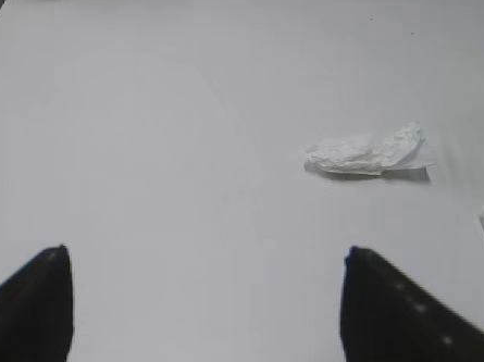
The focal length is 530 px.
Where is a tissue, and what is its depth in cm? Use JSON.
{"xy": [369, 153], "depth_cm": 45.5}
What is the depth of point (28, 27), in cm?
59.8
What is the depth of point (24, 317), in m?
0.09
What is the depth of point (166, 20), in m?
0.61
